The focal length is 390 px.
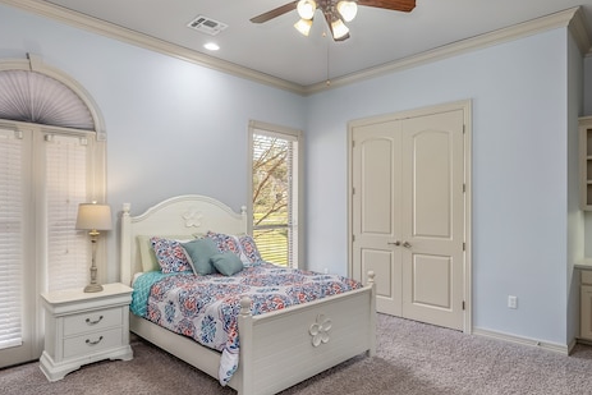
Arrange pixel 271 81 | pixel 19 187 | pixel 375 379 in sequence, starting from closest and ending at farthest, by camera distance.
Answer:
1. pixel 375 379
2. pixel 19 187
3. pixel 271 81

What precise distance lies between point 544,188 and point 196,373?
10.9 ft

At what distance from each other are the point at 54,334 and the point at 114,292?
478 mm

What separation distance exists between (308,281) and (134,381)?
1.45m

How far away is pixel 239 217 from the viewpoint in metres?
4.69

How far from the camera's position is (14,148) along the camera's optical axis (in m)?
3.30

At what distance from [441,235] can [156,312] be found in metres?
2.83

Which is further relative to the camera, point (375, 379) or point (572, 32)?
point (572, 32)

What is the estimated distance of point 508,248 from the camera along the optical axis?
3.53 meters

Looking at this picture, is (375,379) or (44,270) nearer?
(375,379)

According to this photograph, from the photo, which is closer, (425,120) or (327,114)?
(425,120)

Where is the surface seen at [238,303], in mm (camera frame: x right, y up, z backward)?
(-367, -695, -2557)

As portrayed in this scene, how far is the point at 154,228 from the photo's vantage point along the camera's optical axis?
400 cm

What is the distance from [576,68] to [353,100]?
239 cm

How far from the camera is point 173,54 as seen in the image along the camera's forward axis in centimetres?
426

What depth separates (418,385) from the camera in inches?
105

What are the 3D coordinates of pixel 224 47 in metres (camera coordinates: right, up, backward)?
(-0.73, 1.55, -4.25)

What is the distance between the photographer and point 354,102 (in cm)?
495

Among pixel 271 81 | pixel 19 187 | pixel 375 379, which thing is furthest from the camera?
pixel 271 81

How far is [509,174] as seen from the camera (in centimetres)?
355

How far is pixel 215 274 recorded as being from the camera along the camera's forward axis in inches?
144

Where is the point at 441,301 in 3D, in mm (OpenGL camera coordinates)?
(1558, -1106, -3985)

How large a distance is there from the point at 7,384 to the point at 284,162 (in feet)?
11.9
